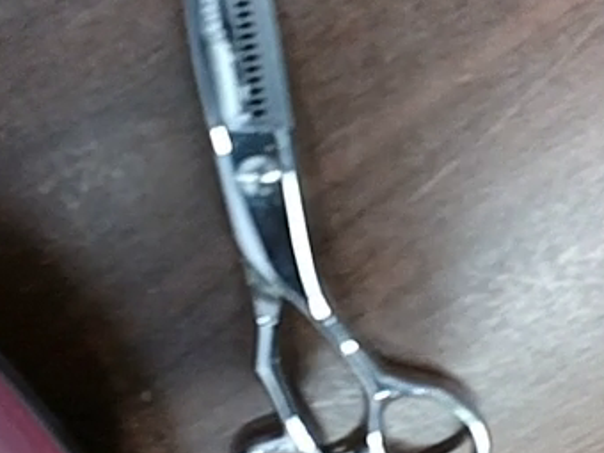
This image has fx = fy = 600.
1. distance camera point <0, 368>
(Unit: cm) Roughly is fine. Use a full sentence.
The z-distance from the camera to point <0, 368> is 10 centimeters.
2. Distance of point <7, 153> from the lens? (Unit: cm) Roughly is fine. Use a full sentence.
Judging by eye, point <7, 153> is 11 centimeters from the camera.
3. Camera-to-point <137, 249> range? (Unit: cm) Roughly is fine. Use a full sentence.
Looking through the camera, point <137, 249> is about 11 centimeters away.
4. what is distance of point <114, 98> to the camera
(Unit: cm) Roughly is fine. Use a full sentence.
Looking through the camera, point <114, 98> is about 11 centimeters away.
